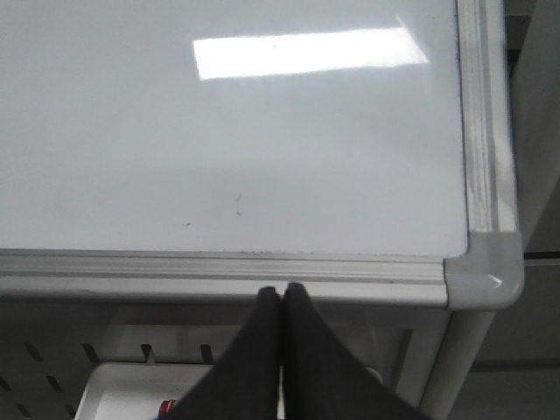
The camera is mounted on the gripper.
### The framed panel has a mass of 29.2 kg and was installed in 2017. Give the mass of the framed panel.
29.2 kg

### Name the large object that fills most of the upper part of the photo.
A whiteboard

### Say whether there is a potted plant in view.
No

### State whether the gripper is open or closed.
The gripper is closed, or very nearly so.

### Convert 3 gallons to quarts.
12 quarts

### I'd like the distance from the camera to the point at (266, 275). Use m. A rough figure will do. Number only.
0.18

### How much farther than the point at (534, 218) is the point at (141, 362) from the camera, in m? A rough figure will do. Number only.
0.12

